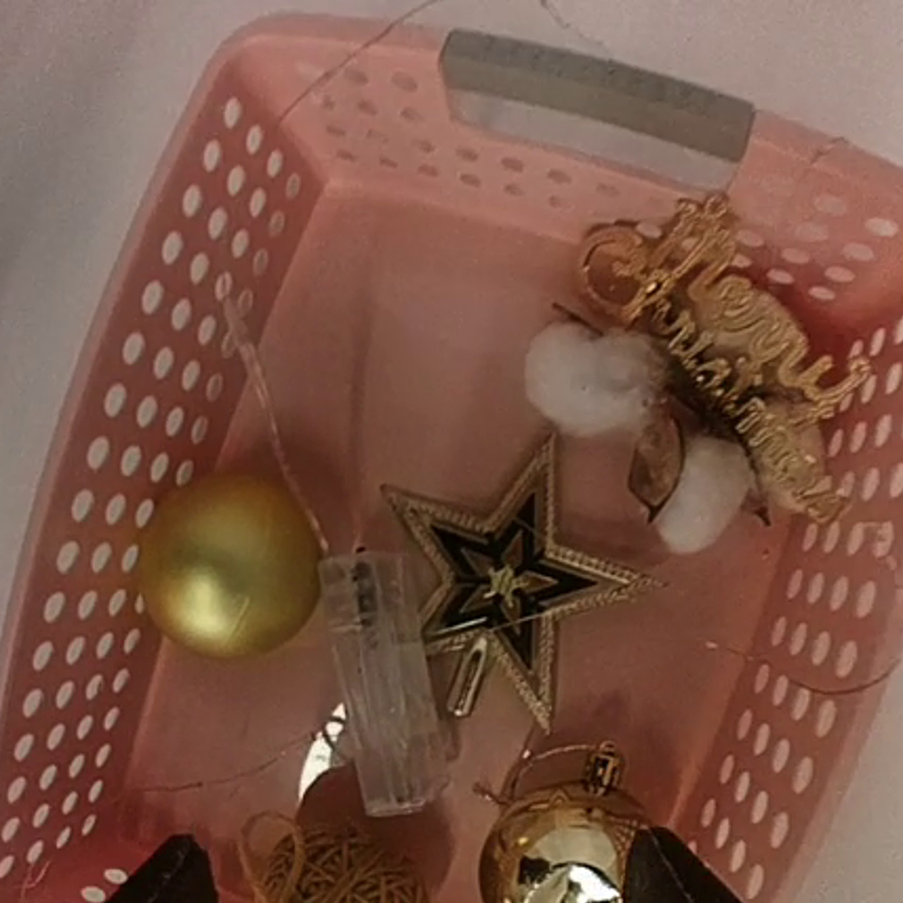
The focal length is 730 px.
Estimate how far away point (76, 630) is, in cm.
19.6
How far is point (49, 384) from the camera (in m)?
0.27
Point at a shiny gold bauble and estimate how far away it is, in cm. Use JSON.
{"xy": [556, 876], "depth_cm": 18.6}
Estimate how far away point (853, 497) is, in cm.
17.3
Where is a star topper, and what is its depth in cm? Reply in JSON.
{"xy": [508, 579], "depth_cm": 22.6}
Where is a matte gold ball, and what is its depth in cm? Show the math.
Position in the image: (228, 567)
Opposite edges: (228, 472), (228, 657)
Span in the image = 657 - 472 = 185 px
Actual span: about 5.4 cm
Depth = focal length * actual span / span in the image = 730 * 5.4 / 185 = 21.3 cm
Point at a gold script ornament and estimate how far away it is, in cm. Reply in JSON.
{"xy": [739, 348], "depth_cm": 19.6}
